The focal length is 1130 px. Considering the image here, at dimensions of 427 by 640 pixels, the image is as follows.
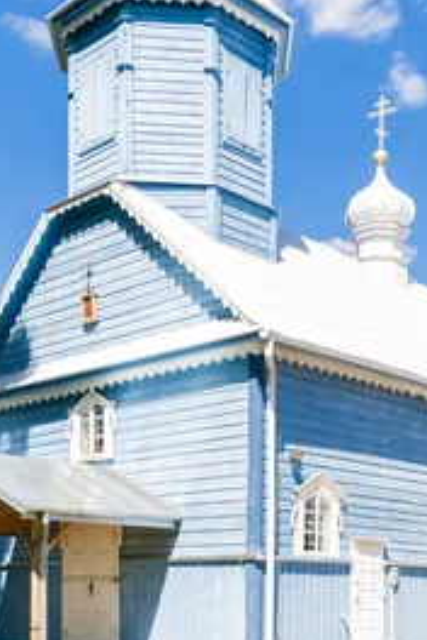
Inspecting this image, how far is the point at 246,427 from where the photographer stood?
15816 mm

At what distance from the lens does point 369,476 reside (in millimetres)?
17802

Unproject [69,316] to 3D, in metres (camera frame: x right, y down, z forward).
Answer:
(-2.51, -0.06, 19.76)

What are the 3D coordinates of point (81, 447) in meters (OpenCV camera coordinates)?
(-2.19, 2.11, 18.87)

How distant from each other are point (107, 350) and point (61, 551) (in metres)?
3.37

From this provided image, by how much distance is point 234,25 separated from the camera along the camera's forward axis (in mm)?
20011

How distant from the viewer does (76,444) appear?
18907 mm

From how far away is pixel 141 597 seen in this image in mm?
17077

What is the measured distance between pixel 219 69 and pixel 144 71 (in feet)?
4.25

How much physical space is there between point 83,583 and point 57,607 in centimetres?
89

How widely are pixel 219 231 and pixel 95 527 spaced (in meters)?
5.31

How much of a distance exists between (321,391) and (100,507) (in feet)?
12.4

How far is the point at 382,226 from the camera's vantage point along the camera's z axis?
26128 millimetres

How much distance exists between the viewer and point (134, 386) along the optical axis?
1780cm

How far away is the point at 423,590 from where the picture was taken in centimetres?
1890

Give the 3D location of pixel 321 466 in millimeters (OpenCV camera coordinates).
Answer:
(1613, 2189, 16869)

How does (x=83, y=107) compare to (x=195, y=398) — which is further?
(x=83, y=107)

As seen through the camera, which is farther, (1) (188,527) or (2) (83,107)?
(2) (83,107)

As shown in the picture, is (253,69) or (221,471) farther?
(253,69)

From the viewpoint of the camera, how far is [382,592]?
17887 millimetres

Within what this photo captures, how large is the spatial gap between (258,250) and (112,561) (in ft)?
19.9
